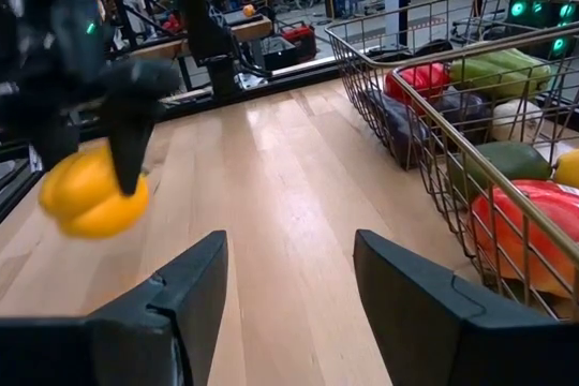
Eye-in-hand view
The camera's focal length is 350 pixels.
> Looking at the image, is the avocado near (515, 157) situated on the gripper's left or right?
Right.
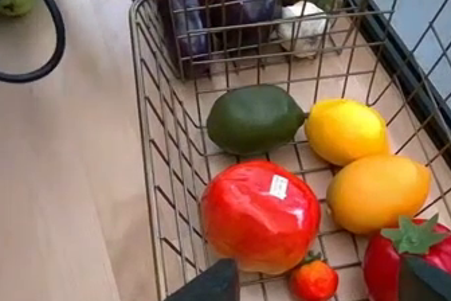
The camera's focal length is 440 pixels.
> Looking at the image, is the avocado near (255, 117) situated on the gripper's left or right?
Left.
